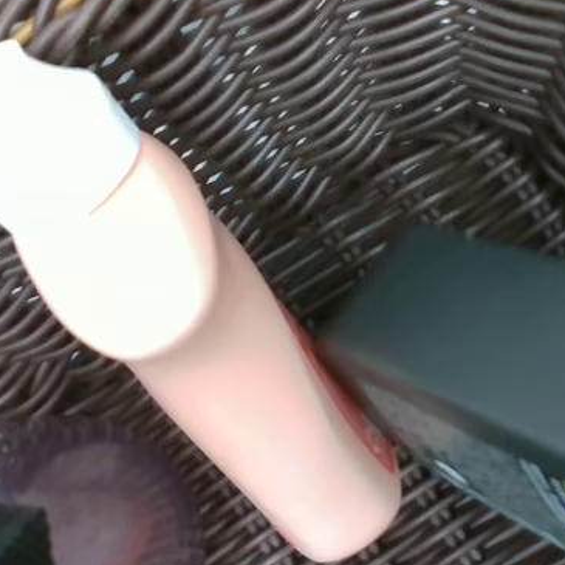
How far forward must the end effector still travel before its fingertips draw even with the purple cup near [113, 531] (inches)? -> 1.9 in.
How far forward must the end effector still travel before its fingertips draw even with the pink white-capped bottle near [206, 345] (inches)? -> 2.0 in.
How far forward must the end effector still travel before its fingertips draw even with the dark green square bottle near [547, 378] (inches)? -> 1.2 in.
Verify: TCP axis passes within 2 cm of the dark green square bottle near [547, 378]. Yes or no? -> No.
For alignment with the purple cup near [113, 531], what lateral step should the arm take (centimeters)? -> 4.3 cm left.
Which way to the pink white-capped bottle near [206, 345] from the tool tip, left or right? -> Left.
